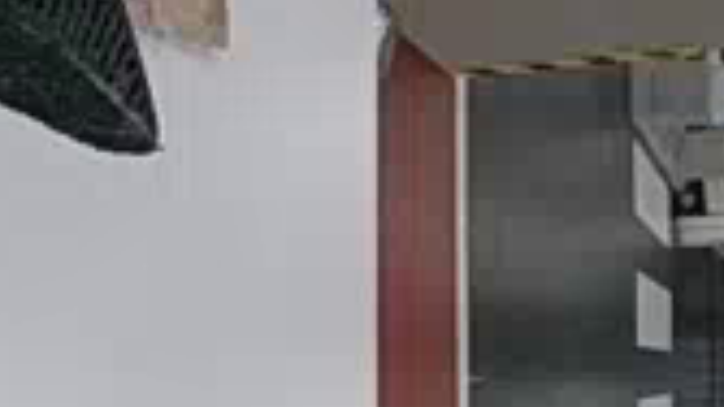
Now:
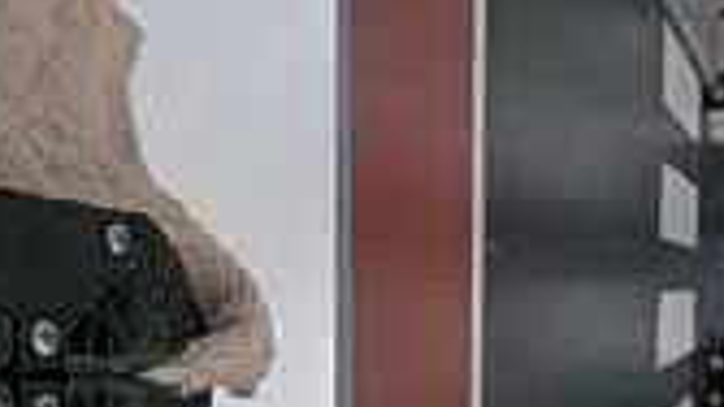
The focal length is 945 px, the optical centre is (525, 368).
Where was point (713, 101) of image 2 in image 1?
[682, 208]
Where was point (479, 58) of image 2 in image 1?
[460, 193]
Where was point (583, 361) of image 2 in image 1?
out of view
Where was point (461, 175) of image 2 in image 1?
[446, 308]
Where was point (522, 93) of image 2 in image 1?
[502, 221]
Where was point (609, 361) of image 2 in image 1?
out of view
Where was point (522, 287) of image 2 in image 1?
out of view
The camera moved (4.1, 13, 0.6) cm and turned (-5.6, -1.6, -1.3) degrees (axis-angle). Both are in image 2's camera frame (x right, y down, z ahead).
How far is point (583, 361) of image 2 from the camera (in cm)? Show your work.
Match in image 1: out of view, so can't triangulate
Depth by eye ~ 483.5 cm
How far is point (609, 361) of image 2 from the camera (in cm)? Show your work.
Match in image 1: out of view, so can't triangulate
Depth by eye ~ 532.9 cm
